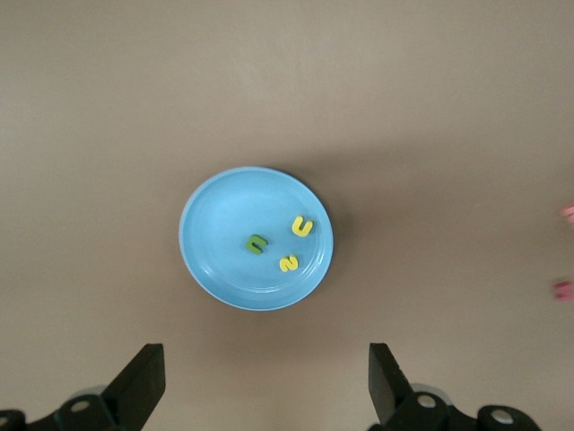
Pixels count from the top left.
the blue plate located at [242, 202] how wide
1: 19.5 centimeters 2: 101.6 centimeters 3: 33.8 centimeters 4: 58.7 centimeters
1
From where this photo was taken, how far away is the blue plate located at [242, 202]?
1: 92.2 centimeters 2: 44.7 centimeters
2
